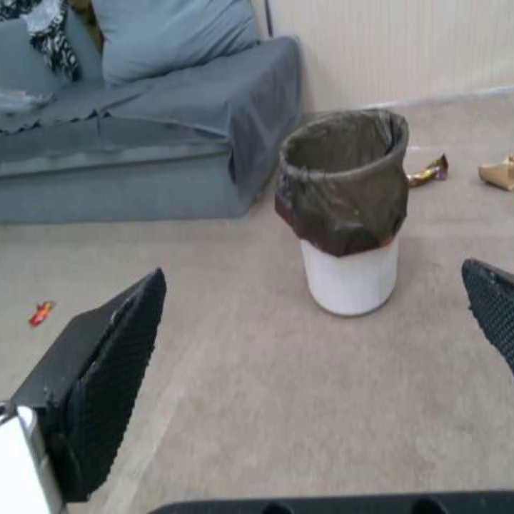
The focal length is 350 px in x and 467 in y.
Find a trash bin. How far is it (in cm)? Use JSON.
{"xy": [341, 183], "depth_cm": 56.5}
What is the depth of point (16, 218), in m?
1.401
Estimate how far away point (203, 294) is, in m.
0.839
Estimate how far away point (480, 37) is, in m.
1.387
